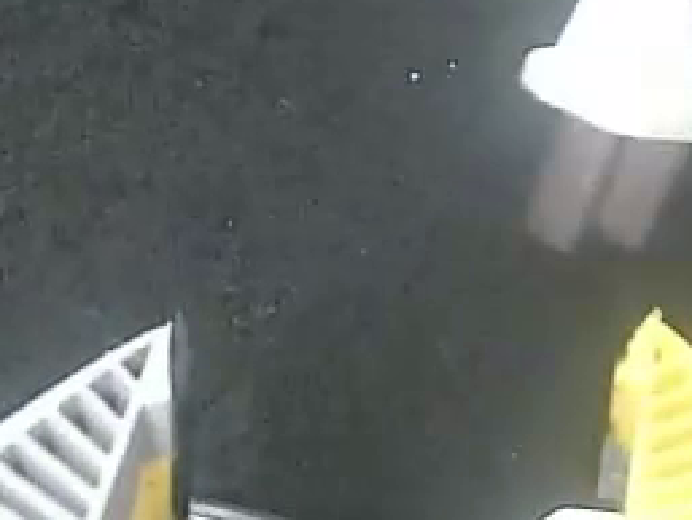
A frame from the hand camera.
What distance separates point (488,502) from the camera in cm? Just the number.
21.9

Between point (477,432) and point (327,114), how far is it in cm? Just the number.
7.1

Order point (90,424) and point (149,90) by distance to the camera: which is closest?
point (90,424)

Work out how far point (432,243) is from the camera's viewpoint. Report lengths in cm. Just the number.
24.1

